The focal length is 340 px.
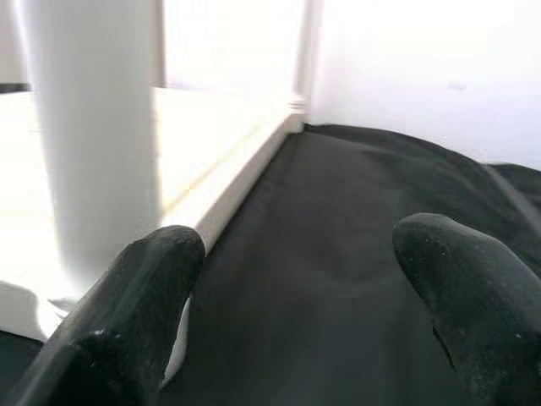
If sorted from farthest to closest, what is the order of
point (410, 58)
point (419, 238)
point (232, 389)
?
point (410, 58), point (232, 389), point (419, 238)

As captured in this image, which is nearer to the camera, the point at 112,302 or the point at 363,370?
the point at 112,302

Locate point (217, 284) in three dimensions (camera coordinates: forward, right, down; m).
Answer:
(0.206, -0.032, 0.052)

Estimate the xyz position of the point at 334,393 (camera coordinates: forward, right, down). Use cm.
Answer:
(14.9, 2.8, 8.5)

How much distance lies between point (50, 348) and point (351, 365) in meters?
0.14

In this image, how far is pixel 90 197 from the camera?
0.333 feet

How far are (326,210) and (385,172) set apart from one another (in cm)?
11.8

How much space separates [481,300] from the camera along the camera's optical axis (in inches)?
2.54

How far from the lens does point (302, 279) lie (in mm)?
221

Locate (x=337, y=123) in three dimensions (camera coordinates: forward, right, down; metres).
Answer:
(0.581, 0.113, -0.129)

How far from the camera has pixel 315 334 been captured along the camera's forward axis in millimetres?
179

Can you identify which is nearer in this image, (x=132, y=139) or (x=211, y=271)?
(x=132, y=139)

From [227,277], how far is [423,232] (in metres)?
0.15

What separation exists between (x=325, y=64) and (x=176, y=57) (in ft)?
0.88

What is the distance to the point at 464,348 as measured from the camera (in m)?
0.07

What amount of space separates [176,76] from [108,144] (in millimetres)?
580

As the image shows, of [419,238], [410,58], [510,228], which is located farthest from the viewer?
[410,58]

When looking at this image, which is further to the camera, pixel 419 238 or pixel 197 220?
pixel 197 220

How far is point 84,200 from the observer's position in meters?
0.10

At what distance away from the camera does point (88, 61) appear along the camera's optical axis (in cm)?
8.8

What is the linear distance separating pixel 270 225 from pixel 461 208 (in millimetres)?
203

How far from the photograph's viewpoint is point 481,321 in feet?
0.21

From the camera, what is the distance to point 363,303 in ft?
0.68
